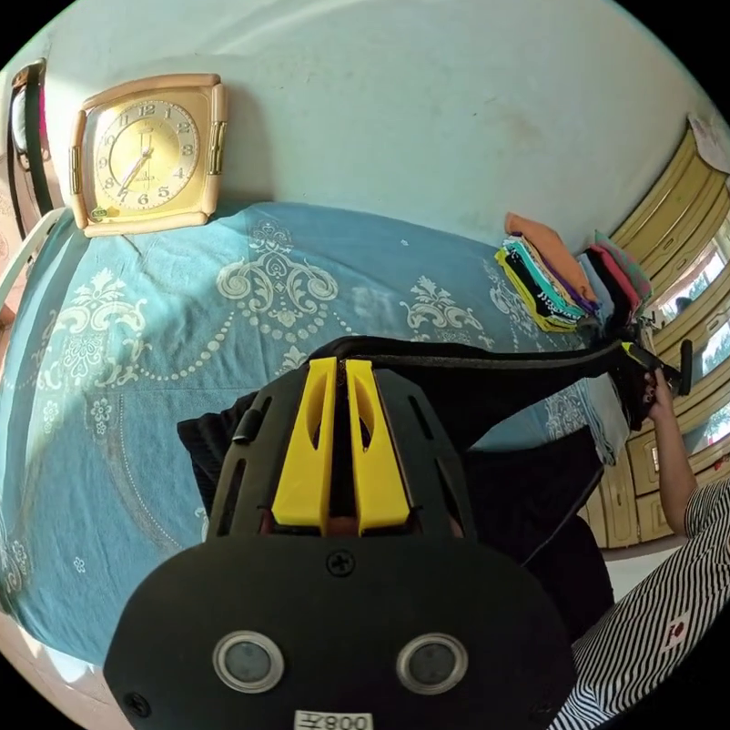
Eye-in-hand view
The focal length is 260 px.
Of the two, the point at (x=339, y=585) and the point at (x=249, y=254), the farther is the point at (x=249, y=254).
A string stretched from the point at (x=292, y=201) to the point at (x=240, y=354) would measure 0.541 metres.
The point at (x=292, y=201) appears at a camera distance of 0.661 metres.
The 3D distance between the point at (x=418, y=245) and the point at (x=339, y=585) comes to 0.855 metres.
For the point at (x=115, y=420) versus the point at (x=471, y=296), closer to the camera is the point at (x=115, y=420).
